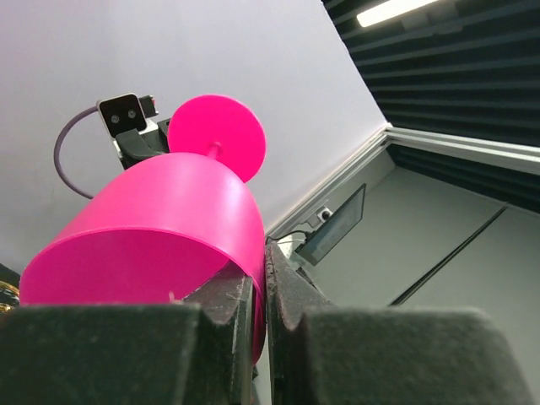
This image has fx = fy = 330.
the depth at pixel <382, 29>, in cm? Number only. 265.7
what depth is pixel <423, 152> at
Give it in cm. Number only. 342.2
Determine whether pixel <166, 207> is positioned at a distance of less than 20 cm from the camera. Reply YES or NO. YES.
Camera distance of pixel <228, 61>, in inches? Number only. 29.2
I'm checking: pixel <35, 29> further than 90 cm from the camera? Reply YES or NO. NO.
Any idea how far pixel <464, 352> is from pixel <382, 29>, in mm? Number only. 3136
